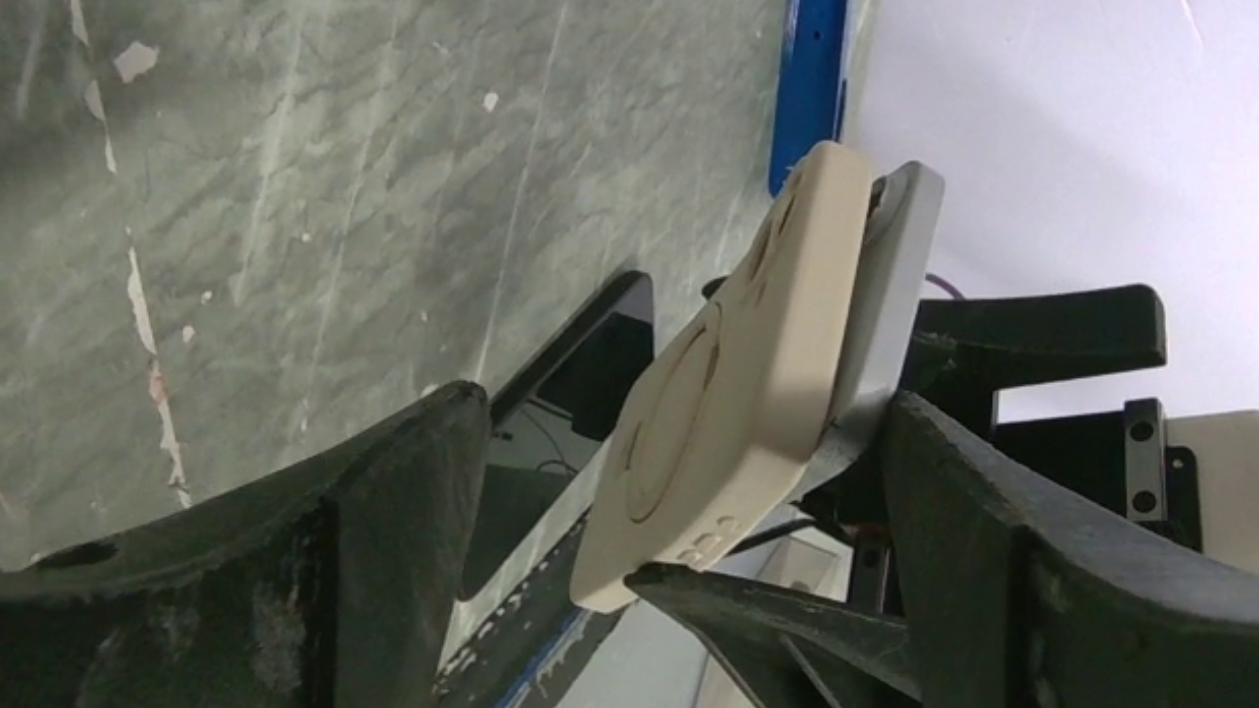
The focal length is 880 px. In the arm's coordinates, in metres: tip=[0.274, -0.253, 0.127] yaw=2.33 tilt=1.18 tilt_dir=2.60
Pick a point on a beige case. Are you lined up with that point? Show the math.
Beige case: at (723, 420)
Spot straight below the gripper: (682, 401)
Error right in the picture ≈ 0.011 m
Error up in the picture ≈ -0.013 m
Picture right, in the arm's axes = (cos(yaw), sin(yaw)) = (cos(2.33), sin(2.33)) = (-0.688, 0.725)
Picture up, in the arm's axes = (-sin(yaw), cos(yaw)) = (-0.725, -0.688)
Move = error right × picture right + error up × picture up = 0.011 × (-0.688, 0.725) + (-0.013) × (-0.725, -0.688) = (0.002, 0.017) m
Goal = tip + move = (0.274, -0.253) + (0.002, 0.017) = (0.276, -0.236) m
Length of the move = √(0.002² + 0.017²) = 0.017 m
Lined up (within 0.02 m)? 0.017 < 0.02, so yes
